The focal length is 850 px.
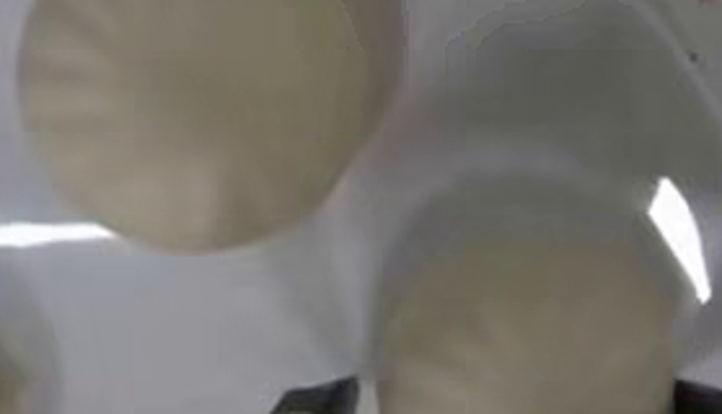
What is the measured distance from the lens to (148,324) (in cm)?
24.3

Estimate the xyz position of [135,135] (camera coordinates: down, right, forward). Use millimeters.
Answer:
(-16, -50, 200)

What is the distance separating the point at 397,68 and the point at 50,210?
0.10m

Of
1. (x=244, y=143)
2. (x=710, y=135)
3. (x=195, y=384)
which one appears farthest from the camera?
(x=195, y=384)

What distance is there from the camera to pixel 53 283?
0.790ft

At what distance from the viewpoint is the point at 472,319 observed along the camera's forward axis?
0.23 meters

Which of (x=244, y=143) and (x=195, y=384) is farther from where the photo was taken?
(x=195, y=384)

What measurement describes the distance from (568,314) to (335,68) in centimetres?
8.8

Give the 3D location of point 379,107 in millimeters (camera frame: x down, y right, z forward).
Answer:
(-26, 6, 227)

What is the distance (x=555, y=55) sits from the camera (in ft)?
0.73

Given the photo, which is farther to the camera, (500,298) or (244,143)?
(500,298)

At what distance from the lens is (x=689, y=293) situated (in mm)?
233

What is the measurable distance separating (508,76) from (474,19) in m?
0.02

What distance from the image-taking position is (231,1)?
0.20 m

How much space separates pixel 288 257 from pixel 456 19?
0.08m

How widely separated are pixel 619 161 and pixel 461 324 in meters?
0.06

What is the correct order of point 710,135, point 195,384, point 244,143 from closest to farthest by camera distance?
point 244,143 < point 710,135 < point 195,384

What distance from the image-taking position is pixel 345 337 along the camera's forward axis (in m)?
0.25

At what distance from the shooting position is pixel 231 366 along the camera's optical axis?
245 millimetres

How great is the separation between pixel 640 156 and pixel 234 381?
13.1 centimetres

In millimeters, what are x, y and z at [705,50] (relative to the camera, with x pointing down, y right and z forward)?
(-45, 99, 233)

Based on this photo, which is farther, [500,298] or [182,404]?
[182,404]

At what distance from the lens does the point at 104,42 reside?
0.20 m
